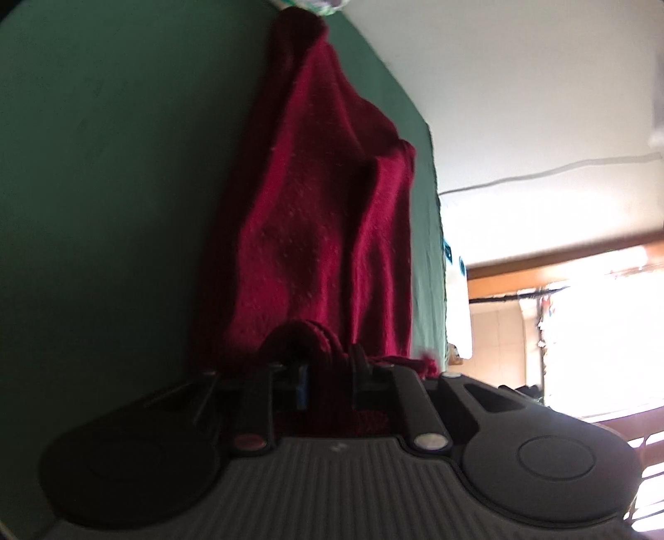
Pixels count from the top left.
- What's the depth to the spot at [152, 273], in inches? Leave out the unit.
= 5.4
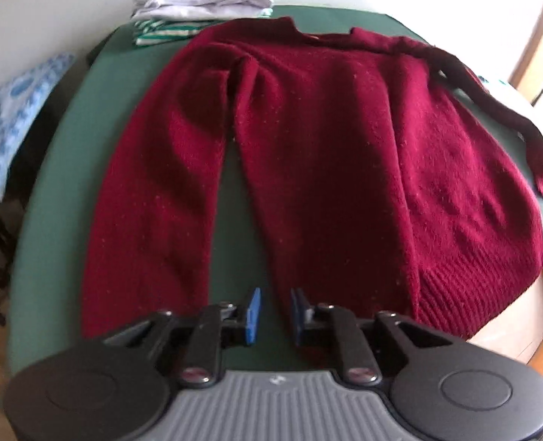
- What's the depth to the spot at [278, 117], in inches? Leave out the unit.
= 11.8
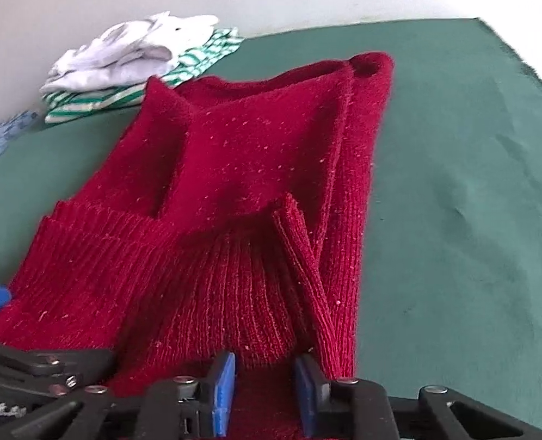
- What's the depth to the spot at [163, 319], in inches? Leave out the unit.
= 7.2
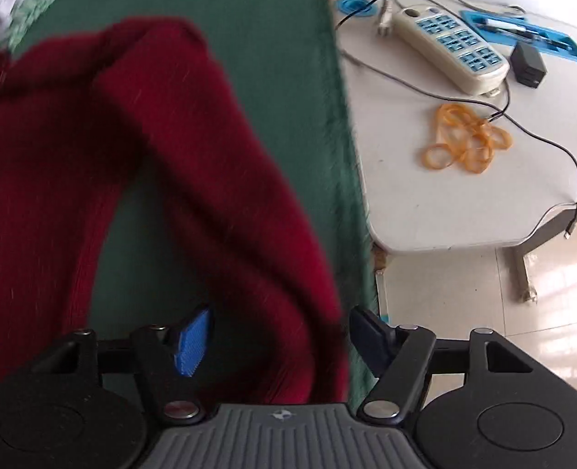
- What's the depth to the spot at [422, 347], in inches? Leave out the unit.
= 3.4
